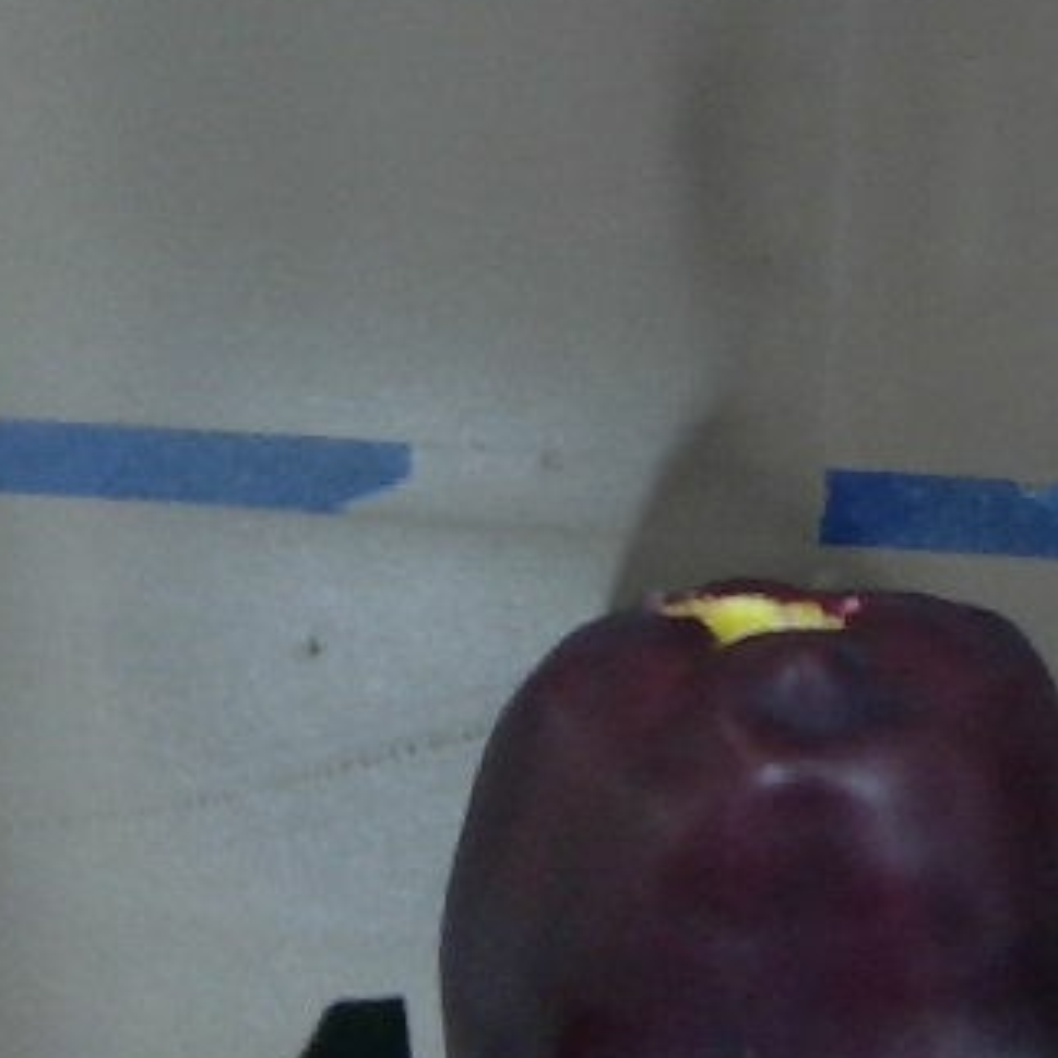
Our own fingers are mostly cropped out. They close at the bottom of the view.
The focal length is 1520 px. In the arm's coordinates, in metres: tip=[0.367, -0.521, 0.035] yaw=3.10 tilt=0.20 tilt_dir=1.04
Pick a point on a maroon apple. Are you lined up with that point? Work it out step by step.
Maroon apple: at (794, 990)
Going straight down, the gripper lands at: (865, 1023)
Offset right in the picture ≈ -0.006 m
Offset up in the picture ≈ 0.018 m
Picture right, in the arm's axes = (cos(yaw), sin(yaw)) = (cos(3.10), sin(3.10)) = (-0.999, 0.042)
Picture up, in the arm's axes = (-sin(yaw), cos(yaw)) = (-0.042, -0.999)
Move = offset right * picture right + offset up * picture up = -0.006 * (-0.999, 0.042) + 0.018 * (-0.042, -0.999) = (0.005, -0.018) m
Goal = tip + move = (0.367, -0.521) + (0.005, -0.018) = (0.372, -0.539) m
Length of the move = sqrt(0.005^2 + (-0.018)^2) = 0.019 m
Lined up (within 0.02 m)? 0.019 < 0.02, so yes
